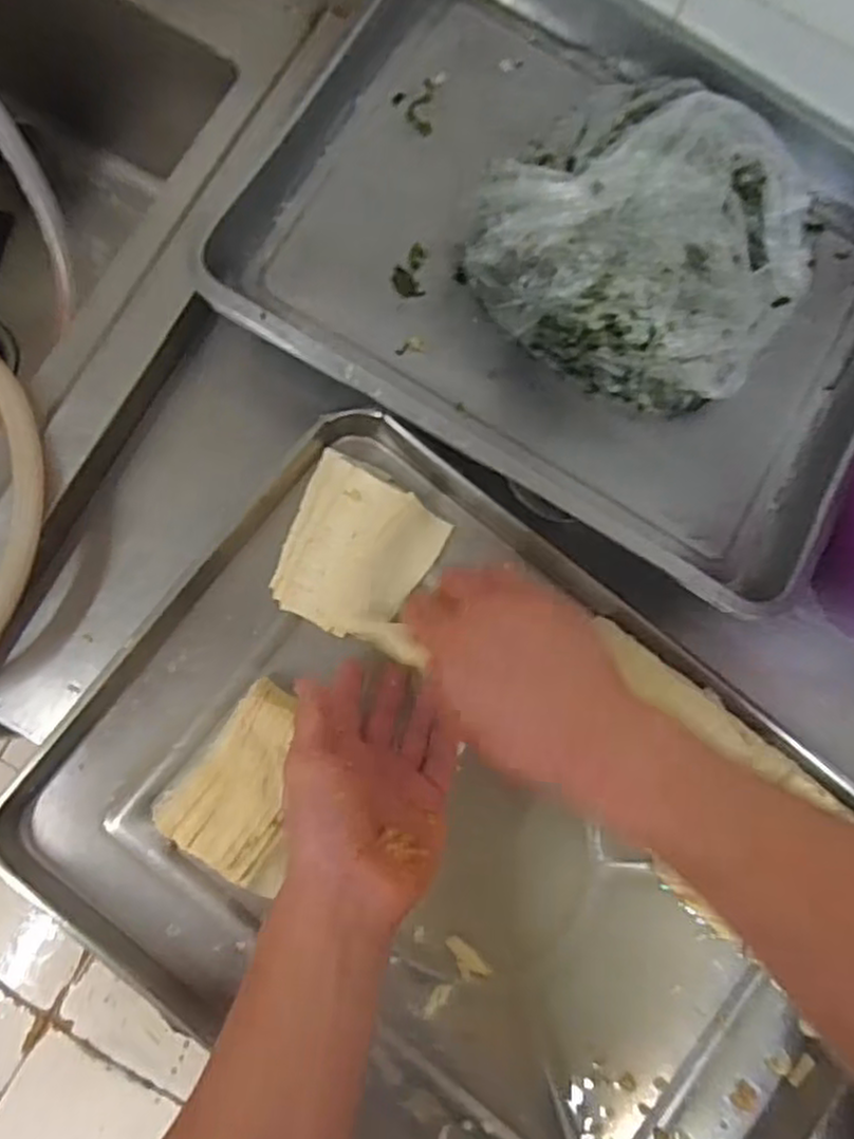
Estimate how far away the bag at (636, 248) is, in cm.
54.6
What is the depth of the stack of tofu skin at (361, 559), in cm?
57.0
